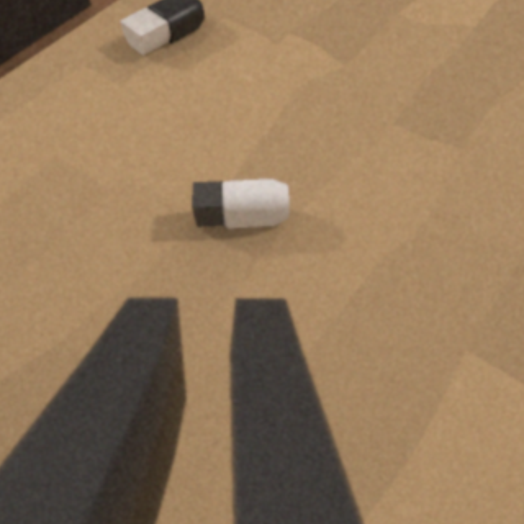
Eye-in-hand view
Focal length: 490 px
<question>How far vertically does the plug at (x=164, y=22) sit from the gripper's forward line, in the gripper's own frame, in inches? Digits only. Count up as positive.</question>
<answer>2.0</answer>
<question>Along the approach vector, what's the offset from the TCP to the plug at (x=164, y=22), in inches? Digits only.</question>
<answer>8.0</answer>
<question>would 2.2 inches of forward travel leave the gripper short of the plug at (x=239, y=203)
Answer yes or no.</question>
<answer>yes</answer>
<question>Should you shift left or right to be lined up with the plug at (x=164, y=22)?</question>
<answer>left</answer>
<question>Are you pointing at pixel (x=143, y=40) closely enough that the miss is under 1 inch? Answer yes or no.</question>
<answer>no</answer>
<question>Would the hand remain short of pixel (x=387, y=99) following a 16 inches forward move along its axis? Answer yes or no.</question>
<answer>no</answer>
